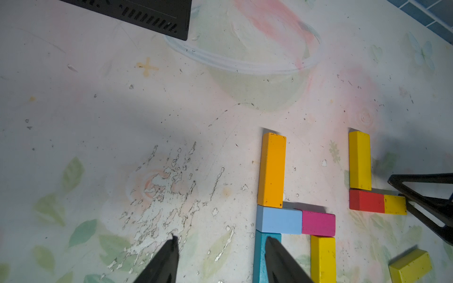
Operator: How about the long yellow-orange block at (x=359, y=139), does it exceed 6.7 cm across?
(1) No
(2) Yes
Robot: (1)
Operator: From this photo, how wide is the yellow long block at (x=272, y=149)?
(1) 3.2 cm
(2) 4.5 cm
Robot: (1)
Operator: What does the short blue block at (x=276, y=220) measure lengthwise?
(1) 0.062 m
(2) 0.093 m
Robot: (1)
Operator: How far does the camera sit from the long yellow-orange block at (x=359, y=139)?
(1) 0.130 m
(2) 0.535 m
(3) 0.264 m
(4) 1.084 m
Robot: (3)
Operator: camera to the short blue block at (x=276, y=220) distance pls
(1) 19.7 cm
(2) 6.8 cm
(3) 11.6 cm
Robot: (1)
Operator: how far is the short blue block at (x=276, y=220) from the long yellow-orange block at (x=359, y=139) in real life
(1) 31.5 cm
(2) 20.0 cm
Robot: (2)
